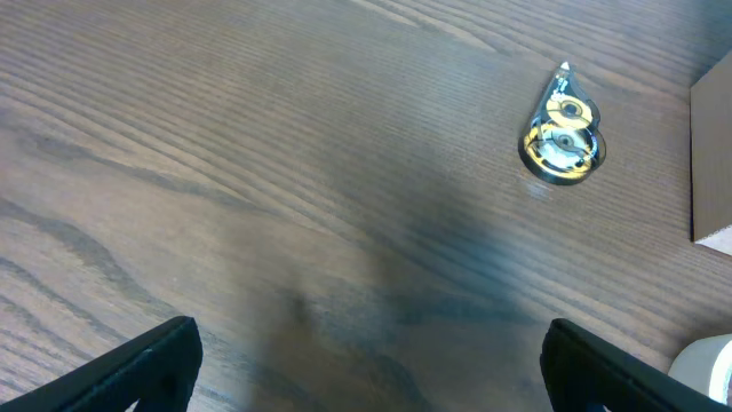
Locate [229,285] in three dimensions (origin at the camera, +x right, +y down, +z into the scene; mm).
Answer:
(-67, 38, 179)

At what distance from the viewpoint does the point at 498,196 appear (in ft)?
0.697

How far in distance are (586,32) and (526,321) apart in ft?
0.785

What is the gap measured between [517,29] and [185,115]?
0.247 metres

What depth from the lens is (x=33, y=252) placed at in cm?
18.1

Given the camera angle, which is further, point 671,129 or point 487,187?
point 671,129

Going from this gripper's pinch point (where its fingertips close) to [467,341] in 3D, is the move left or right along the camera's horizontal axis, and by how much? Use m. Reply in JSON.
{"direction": "right", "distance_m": 0.047}

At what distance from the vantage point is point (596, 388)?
2.92 inches

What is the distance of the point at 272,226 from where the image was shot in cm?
19.5

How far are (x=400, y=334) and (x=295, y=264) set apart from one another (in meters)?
0.061

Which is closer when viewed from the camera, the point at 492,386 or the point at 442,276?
the point at 492,386

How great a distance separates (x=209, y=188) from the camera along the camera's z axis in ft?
0.668

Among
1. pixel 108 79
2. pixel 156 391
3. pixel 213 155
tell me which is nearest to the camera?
pixel 156 391

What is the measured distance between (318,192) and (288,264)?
0.143ft

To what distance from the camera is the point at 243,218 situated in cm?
19.6

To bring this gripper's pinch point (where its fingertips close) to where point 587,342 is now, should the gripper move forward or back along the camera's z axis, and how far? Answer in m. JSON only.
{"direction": "back", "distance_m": 0.017}

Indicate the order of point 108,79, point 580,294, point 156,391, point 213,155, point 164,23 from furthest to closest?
point 164,23, point 108,79, point 213,155, point 580,294, point 156,391

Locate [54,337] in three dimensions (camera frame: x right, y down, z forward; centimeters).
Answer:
(-14.0, 5.8, 16.4)

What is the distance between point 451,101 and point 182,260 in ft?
0.609

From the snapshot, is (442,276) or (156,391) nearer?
(156,391)

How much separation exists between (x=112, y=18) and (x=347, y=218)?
0.230 m

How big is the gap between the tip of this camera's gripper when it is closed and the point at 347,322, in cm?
8.3

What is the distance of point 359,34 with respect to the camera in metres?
0.270

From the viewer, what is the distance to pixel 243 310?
0.174 meters

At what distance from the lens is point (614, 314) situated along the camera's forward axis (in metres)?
0.185

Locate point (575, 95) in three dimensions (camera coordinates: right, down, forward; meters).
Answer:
(0.133, -0.071, 0.237)

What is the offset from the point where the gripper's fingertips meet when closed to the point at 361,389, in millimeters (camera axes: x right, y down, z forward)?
(-2, 46, 67)
